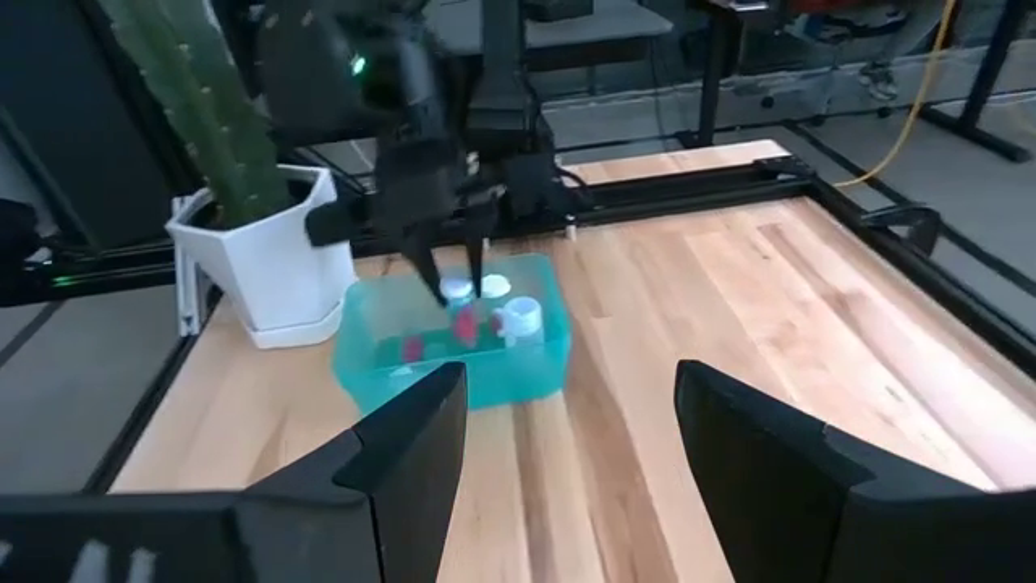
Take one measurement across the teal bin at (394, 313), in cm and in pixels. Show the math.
Actual span ≈ 18.1 cm
Edges: (333, 357), (567, 321)
Span in pixels = √((567 - 333)² + (357 - 321)²) = 237 px
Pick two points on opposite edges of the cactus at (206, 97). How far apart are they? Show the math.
Actual span ≈ 6.3 cm
Edges: (167, 116), (242, 81)
Span in pixels = √((242 - 167)² + (116 - 81)²) = 83 px
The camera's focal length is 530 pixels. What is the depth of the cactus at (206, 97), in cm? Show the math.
Distance from the camera = focal length × actual span / span in pixels = 530 × 6.3 / 83 = 40.2 cm
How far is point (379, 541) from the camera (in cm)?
6.0
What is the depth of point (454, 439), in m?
0.093
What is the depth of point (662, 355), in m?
0.459
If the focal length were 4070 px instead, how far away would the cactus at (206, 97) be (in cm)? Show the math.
Distance from the camera = focal length × actual span / span in pixels = 4070 × 6.3 / 83 = 308.9 cm
